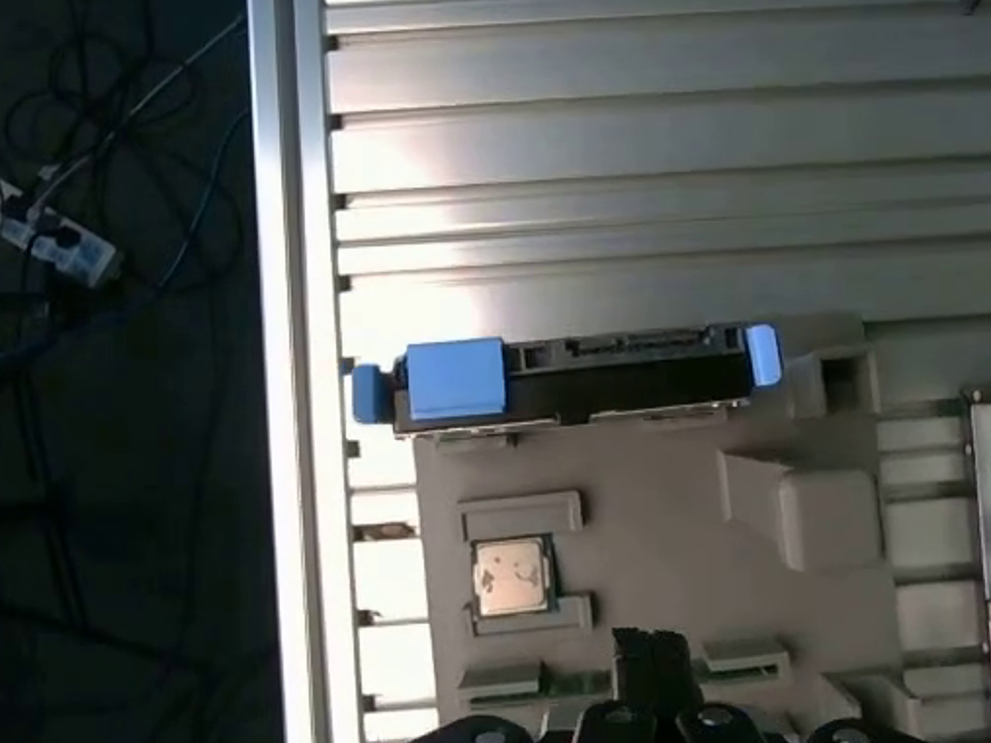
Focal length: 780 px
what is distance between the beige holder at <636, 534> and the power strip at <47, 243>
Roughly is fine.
114 centimetres
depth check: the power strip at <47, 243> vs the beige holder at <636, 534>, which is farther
The power strip
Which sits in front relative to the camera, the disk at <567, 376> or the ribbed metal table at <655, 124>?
The disk
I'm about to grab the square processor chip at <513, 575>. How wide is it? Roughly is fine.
4 centimetres
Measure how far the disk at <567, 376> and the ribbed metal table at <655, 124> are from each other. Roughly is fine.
20 centimetres
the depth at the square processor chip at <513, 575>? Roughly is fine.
35 centimetres
